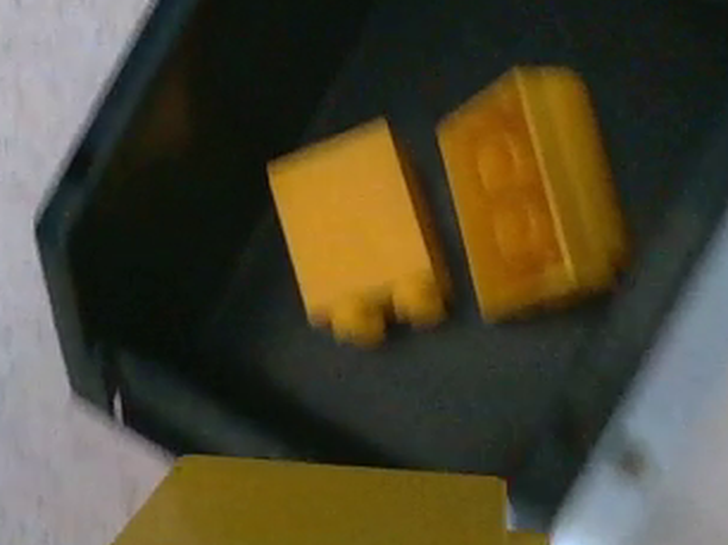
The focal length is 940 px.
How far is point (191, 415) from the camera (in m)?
0.217
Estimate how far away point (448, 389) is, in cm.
23.9
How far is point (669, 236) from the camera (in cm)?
15.6
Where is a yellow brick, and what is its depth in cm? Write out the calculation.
Position in the image: (362, 243)
Edges: (325, 141), (385, 314)
Apparent span = √((385 − 325)² + (314 − 141)²) = 183 px
Real span ≈ 4.4 cm
Depth = focal length × real span ÷ apparent span = 940 × 4.4 ÷ 183 = 22.6 cm
